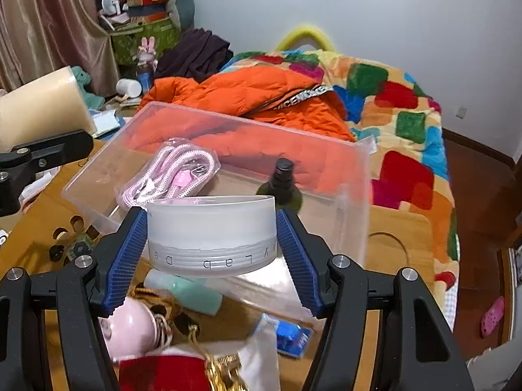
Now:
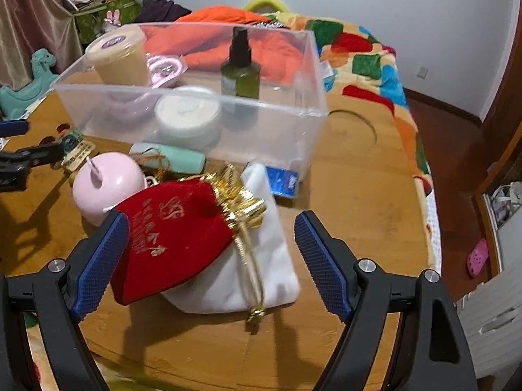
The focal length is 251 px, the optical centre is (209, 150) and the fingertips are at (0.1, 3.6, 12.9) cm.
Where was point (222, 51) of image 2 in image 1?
[257, 136]
